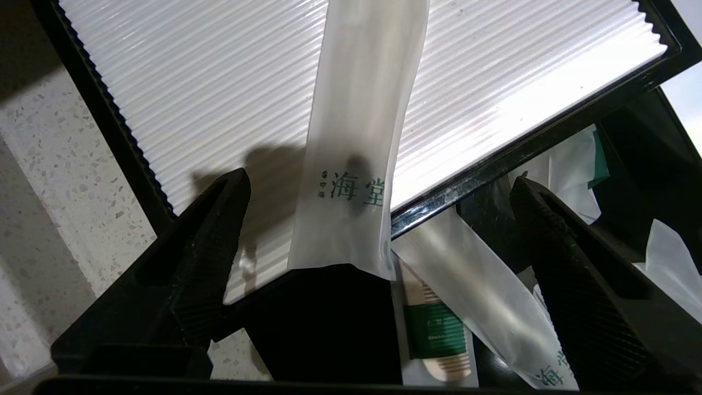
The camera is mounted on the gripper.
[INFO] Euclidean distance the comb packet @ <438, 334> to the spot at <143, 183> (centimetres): 15.2
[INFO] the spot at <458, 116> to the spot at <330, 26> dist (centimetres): 5.9
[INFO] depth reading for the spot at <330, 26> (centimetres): 13.3
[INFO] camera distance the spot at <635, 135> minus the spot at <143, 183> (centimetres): 3.4
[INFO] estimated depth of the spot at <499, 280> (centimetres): 17.5
